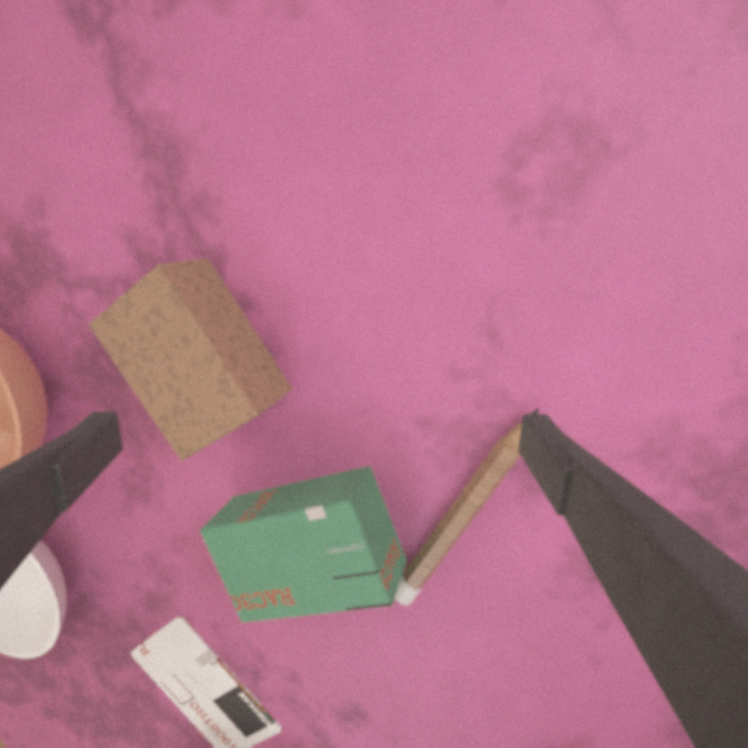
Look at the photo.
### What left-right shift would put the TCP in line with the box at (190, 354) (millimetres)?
52 mm to the left, roughly.

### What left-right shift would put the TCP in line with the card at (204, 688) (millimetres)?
77 mm to the left, roughly.

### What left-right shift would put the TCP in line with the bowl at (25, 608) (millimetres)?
193 mm to the left, roughly.

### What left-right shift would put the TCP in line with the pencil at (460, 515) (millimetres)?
52 mm to the right, roughly.

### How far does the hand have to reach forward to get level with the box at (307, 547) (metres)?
0.04 m or so.

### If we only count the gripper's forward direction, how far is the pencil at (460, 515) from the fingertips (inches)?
Approximately 2 in.

